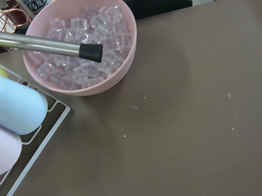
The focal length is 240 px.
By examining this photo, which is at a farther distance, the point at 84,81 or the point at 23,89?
the point at 84,81

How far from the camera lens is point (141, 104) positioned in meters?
0.43

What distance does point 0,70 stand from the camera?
40.4 centimetres

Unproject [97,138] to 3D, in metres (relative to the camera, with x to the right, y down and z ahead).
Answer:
(-0.061, 0.074, 0.427)

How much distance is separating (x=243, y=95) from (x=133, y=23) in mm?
224

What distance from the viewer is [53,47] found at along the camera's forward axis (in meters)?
0.38

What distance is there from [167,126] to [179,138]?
0.03 m

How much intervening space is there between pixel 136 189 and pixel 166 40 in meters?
0.28

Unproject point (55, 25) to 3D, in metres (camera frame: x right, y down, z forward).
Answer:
(-0.140, -0.134, 0.437)

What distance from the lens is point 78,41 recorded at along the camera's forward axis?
0.43 m

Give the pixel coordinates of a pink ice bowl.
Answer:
(115, 70)

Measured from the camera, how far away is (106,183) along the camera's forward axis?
399 mm

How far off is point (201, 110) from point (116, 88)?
16.1 centimetres

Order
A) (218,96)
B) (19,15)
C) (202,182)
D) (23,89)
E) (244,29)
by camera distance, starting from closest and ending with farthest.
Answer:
(23,89)
(202,182)
(218,96)
(244,29)
(19,15)

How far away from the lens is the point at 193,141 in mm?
395

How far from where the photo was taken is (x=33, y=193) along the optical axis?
41.7 centimetres

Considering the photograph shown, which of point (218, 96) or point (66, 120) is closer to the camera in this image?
point (218, 96)

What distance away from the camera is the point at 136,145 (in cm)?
41.0
